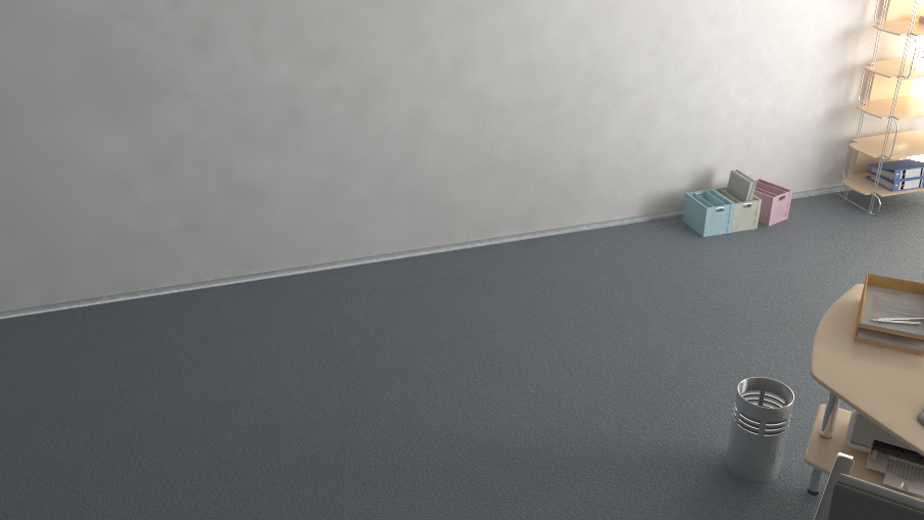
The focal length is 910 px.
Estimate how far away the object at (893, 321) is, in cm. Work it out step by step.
Opposite edges: (871, 320), (923, 320)
Actual span ~ 18.2 cm
Apparent span = 923 - 871 = 52 px
Depth = focal length * actual span / apparent span = 910 * 18.2 / 52 = 318.5 cm
